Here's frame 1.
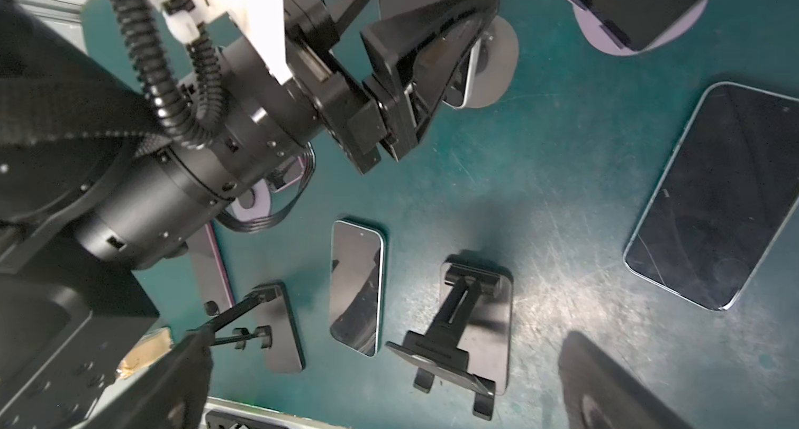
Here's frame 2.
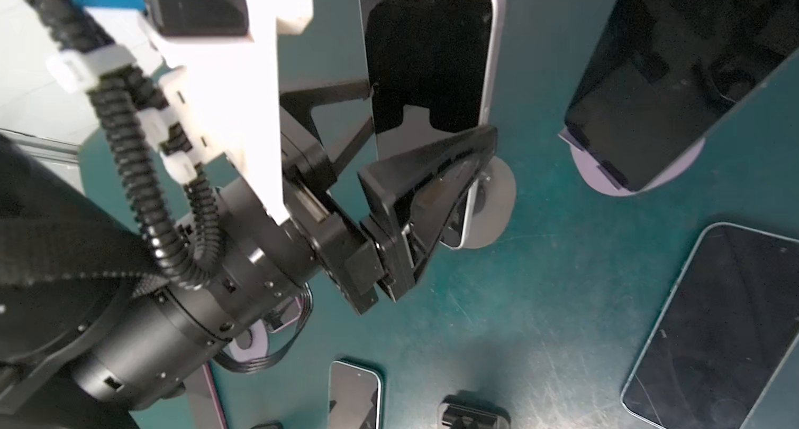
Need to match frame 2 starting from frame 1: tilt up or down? up
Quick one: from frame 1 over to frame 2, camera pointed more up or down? up
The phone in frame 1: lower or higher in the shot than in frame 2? higher
